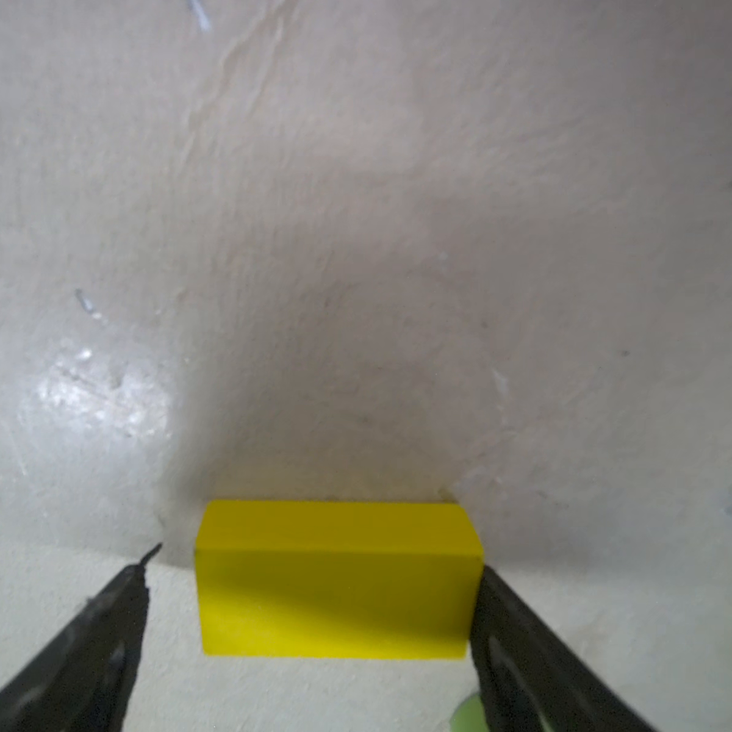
[request] What is the longest dimension of the smooth yellow bar at column 320, row 581?
[reply] 5.9 cm
